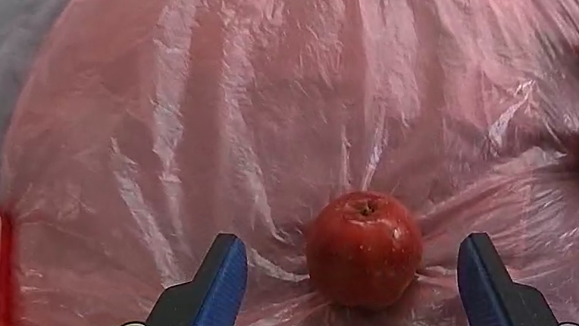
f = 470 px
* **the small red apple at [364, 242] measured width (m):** 0.03
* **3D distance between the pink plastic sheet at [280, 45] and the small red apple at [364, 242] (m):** 0.09
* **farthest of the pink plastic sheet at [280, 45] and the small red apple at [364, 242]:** pink plastic sheet
